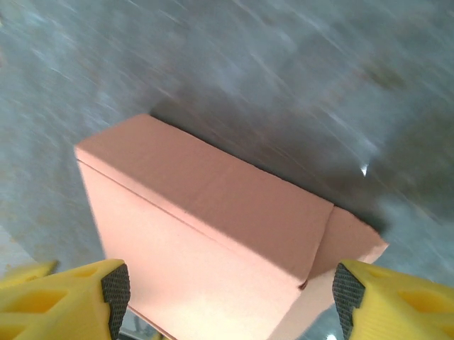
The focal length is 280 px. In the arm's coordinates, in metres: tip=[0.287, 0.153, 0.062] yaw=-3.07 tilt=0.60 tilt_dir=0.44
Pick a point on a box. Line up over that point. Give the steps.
Box: at (213, 234)
Going straight down, the gripper lands at: (237, 262)
Error right in the image ~ -0.009 m
Error up in the image ~ 0.009 m
Image right, in the arm's axes = (cos(yaw), sin(yaw)) = (cos(-3.07), sin(-3.07)) = (-0.997, -0.072)
Image up, in the arm's axes = (-sin(yaw), cos(yaw)) = (0.072, -0.997)
Move = error right * image right + error up * image up = -0.009 * (-0.997, -0.072) + 0.009 * (0.072, -0.997) = (0.010, -0.008) m
Target = tip + move = (0.287, 0.153) + (0.010, -0.008) = (0.297, 0.145) m
Distance to move = sqrt(0.010**2 + (-0.008)**2) = 0.013 m
Lined up before the move (within 0.02 m)? 0.013 < 0.02, so yes
